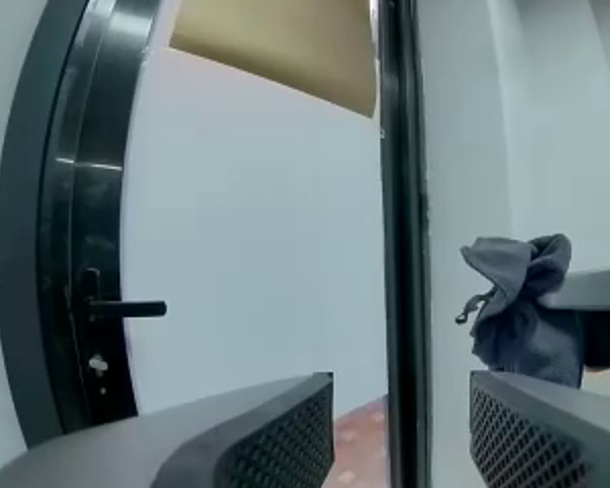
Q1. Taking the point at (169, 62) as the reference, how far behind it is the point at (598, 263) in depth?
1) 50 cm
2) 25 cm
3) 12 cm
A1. 2) 25 cm

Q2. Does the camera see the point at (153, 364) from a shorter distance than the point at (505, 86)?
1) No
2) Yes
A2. 2) Yes

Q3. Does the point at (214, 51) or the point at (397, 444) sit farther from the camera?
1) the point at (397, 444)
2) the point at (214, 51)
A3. 1) the point at (397, 444)

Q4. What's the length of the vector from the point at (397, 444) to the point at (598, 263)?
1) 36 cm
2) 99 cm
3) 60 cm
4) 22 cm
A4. 2) 99 cm

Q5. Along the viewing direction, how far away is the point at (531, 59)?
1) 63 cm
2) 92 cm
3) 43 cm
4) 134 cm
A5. 2) 92 cm

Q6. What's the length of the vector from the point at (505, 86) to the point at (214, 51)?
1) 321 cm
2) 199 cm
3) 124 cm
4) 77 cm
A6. 4) 77 cm

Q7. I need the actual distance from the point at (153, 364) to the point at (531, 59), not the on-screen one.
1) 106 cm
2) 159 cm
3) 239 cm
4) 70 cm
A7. 2) 159 cm

